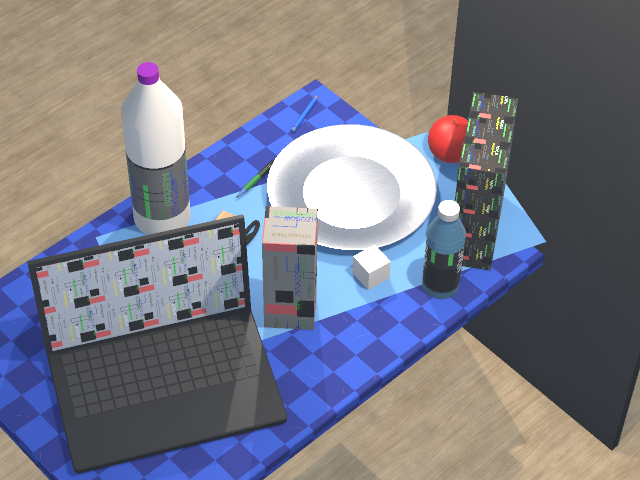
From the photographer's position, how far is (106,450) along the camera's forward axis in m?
2.146

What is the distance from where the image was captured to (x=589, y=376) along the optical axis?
316.6cm

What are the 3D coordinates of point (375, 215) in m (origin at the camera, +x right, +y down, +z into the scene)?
(0.086, -0.038, 2.437)

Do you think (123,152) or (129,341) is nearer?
(129,341)

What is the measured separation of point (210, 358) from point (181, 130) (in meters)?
0.332

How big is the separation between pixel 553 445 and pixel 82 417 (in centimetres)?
136.1

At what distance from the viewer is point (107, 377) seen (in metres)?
2.224

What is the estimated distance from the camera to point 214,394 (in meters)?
2.208

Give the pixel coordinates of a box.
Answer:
(289, 267)

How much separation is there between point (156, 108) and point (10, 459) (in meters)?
1.252

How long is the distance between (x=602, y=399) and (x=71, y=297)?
1370mm

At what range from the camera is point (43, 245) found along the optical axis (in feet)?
11.779

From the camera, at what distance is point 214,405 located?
219.6 centimetres

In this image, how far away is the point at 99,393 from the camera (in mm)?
2205

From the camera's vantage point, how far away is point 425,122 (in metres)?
3.857

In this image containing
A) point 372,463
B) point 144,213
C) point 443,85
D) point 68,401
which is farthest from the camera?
point 443,85

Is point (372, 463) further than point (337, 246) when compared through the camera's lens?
Yes

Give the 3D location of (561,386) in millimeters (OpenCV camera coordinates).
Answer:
(502, 304, 3268)
